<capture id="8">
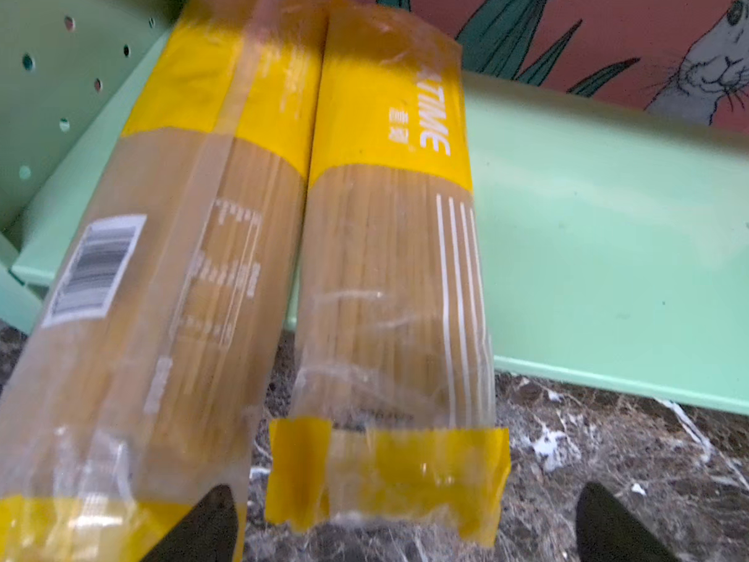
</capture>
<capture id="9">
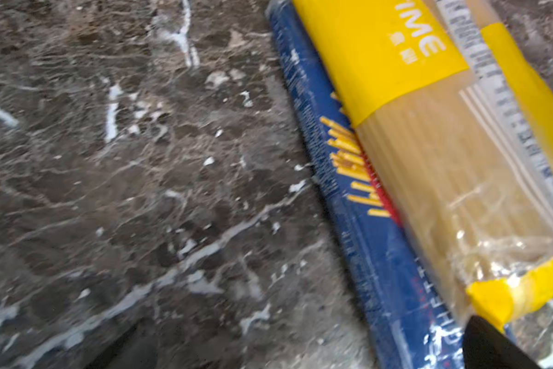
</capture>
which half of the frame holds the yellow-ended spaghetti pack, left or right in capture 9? right
